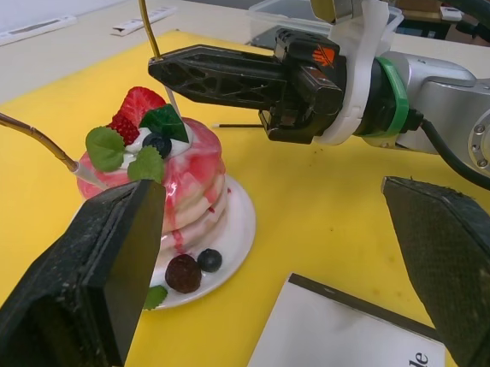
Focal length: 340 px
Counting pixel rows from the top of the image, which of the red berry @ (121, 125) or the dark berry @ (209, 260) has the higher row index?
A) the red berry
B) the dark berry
B
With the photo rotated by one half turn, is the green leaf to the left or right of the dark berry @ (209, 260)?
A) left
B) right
B
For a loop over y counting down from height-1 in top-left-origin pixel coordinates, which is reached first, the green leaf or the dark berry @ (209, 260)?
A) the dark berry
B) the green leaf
A
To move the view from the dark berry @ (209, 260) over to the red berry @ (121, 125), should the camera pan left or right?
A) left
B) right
A
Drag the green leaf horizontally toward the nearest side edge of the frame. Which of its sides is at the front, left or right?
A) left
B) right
A
